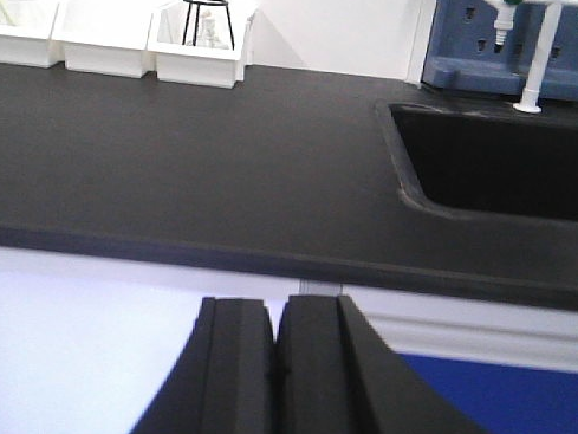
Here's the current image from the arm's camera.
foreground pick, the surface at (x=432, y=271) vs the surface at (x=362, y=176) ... The surface at (x=432, y=271)
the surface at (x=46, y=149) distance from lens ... 660 mm
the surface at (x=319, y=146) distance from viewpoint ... 763 mm
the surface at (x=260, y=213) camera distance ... 572 mm
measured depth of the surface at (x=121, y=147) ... 689 mm
